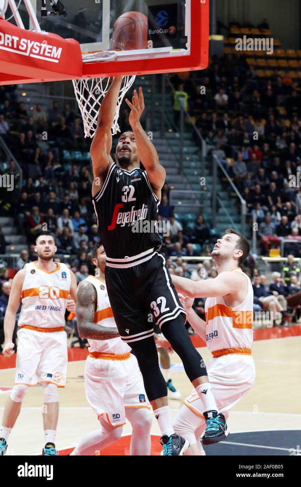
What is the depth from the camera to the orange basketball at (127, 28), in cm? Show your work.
Edge pixels: (130, 11), (130, 50)
Physical size across the line of sight ≈ 27.6 cm
Apparent size = 50 − 11 = 39 px
Focal length ≈ 690 px
Distance = focal length × physical size ÷ apparent size = 690 × 27.6 ÷ 39 = 488.3 cm
